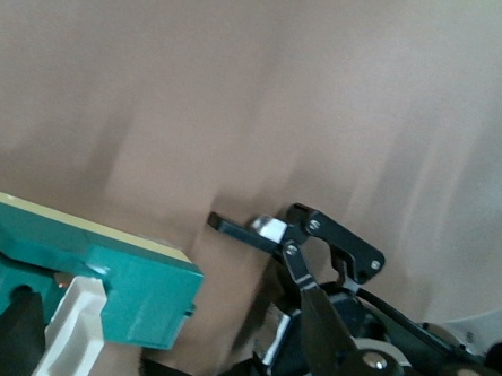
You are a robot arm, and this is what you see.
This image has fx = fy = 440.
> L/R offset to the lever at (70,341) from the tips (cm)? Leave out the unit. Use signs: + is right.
-3.6
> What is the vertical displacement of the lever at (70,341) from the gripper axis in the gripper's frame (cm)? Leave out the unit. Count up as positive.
-1.1
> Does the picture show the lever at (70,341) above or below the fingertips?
below
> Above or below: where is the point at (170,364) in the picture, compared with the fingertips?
below
